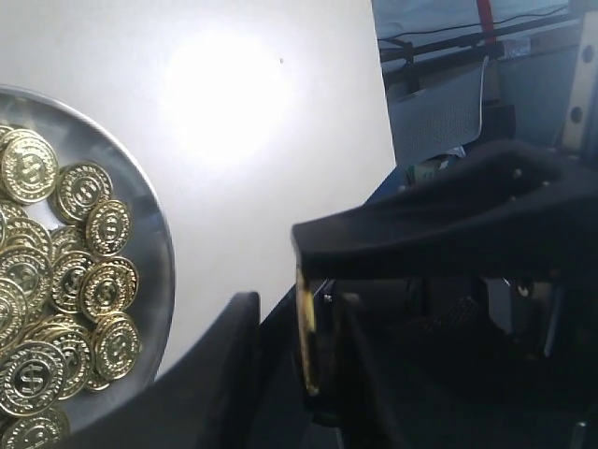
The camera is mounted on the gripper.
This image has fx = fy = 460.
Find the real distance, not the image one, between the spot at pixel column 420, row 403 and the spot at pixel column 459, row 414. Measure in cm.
Best guess: 0.6 centimeters.

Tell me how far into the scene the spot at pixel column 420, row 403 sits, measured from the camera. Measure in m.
About 0.071 meters from the camera.

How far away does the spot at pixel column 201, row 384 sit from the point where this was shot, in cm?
Estimated at 7.4 centimeters.

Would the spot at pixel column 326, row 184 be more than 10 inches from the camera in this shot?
Yes.

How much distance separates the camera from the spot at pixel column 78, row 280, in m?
It's 0.265 meters away.

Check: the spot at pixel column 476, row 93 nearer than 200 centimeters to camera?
Yes.

